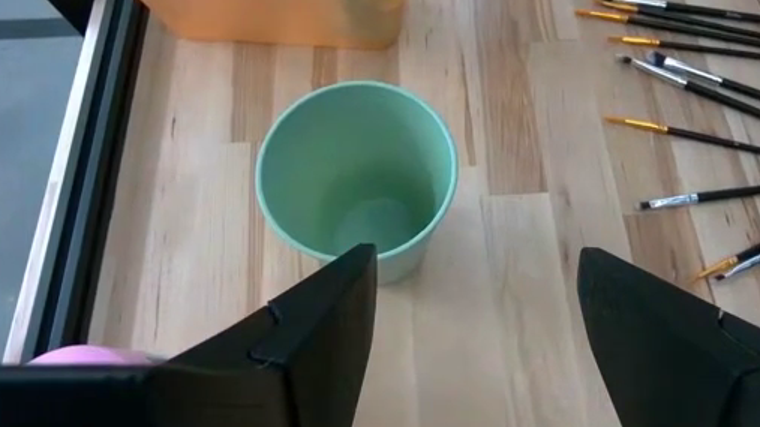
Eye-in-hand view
(1) Say whether the arm needs to shift left or right to align with the light green cup at (359, 152).
1: right
2: left
Solution: 2
(2) Along the line the hand is pointing, how far ahead of the fingertips does the light green cup at (359, 152) lie?
1: 10.1 cm
2: 21.2 cm
3: 14.6 cm
4: 7.0 cm
Solution: 3
